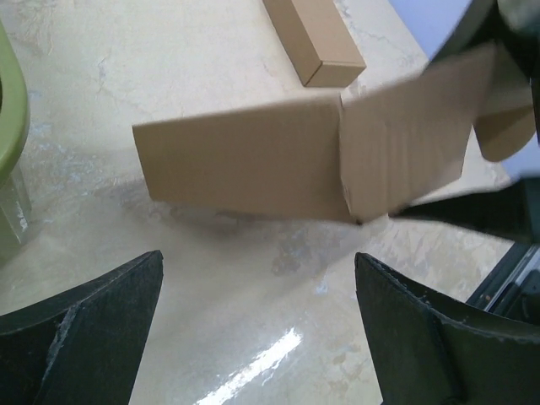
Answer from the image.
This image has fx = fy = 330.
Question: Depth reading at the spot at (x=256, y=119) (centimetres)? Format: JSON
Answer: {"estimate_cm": 17.1}

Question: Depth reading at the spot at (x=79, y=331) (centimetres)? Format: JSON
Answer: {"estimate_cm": 8.4}

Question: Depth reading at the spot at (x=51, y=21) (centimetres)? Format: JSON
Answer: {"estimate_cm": 35.5}

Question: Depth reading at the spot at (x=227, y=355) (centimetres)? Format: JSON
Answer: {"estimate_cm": 30.7}

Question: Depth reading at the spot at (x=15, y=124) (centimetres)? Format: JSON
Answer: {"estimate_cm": 14.4}

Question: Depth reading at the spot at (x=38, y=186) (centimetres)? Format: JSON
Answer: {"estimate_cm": 29.0}

